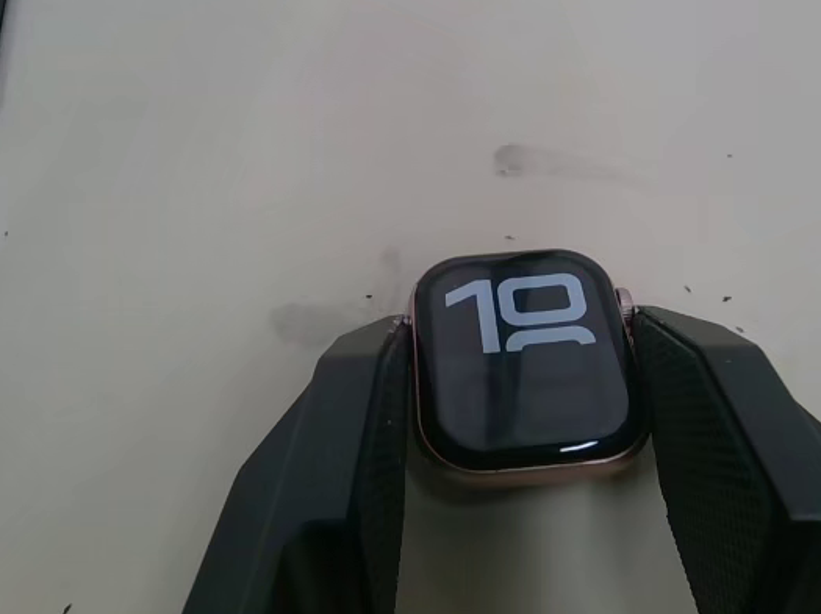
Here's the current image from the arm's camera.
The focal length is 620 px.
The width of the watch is 0.03 m.
